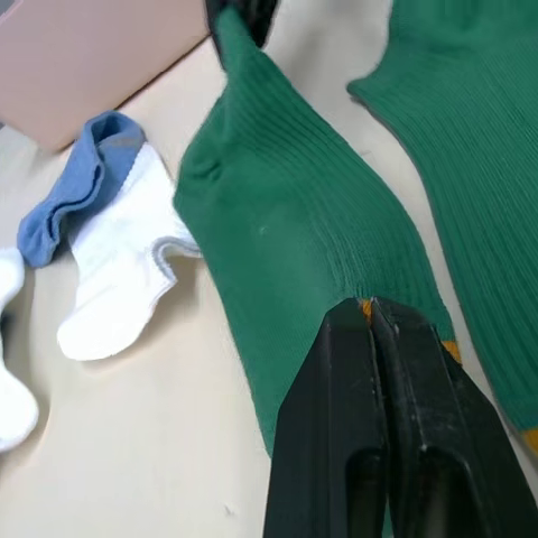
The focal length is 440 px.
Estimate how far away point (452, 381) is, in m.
0.068
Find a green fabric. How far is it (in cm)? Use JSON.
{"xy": [298, 229], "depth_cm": 15.9}
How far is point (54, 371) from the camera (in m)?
0.219
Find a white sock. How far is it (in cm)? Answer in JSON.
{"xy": [2, 406], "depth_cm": 20.9}
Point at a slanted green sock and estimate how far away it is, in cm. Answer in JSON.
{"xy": [537, 114], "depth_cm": 13.2}
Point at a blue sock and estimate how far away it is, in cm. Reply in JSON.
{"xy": [107, 148], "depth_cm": 29.9}
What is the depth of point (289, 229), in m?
0.162
